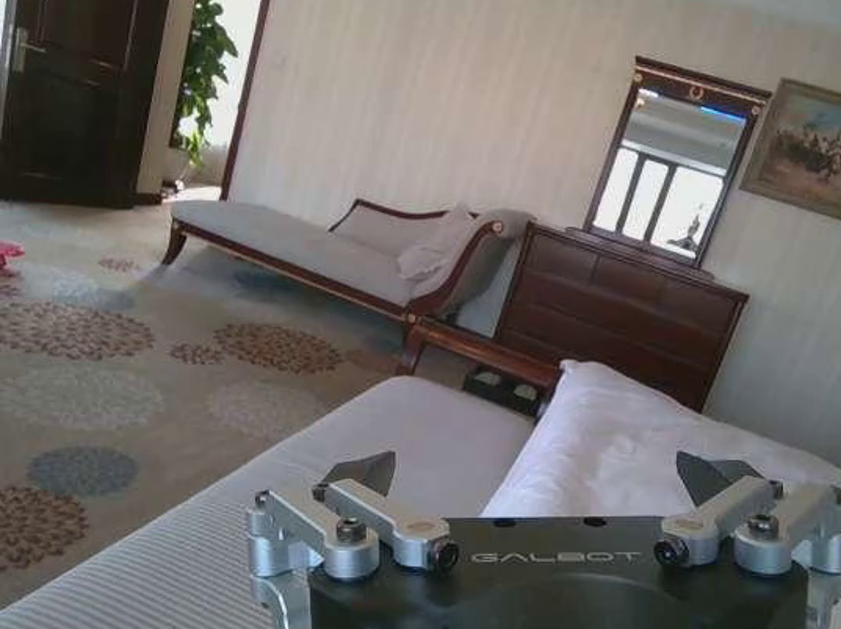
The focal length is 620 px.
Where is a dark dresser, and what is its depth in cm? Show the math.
Location: (589, 299)
Endpoints: (514, 279), (725, 348)
Size in pixels = √((725 − 514)² + (348 − 279)²) = 222 px
Real size ≈ 112.6 cm
Distance = focal length × real size / size in pixels = 620 × 112.6 / 222 = 314.5 cm
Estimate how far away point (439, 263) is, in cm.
319.3
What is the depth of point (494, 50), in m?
3.582
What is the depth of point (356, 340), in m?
3.230
